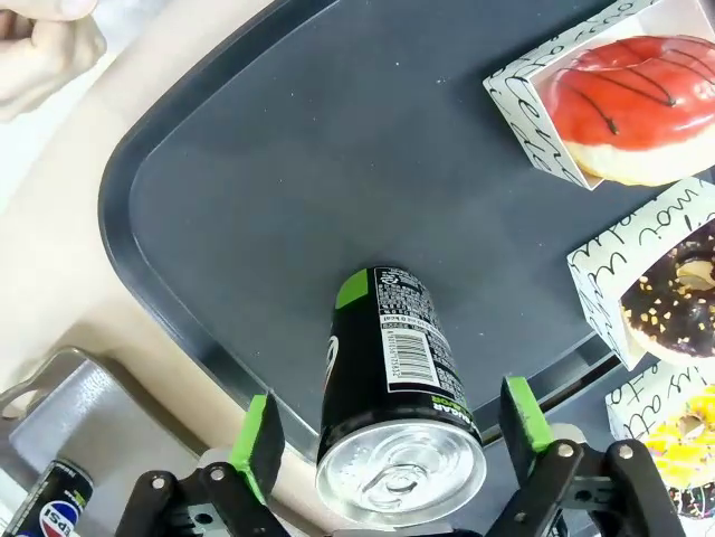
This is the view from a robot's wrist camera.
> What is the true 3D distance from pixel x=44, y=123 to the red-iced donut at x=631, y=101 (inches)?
10.8 in.
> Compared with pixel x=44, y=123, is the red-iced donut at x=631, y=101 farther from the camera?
No.
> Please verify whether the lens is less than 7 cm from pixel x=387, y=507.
No.
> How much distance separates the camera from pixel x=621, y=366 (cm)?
23.7 cm.
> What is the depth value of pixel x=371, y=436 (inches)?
4.2 in.
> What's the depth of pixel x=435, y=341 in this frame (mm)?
145 mm.
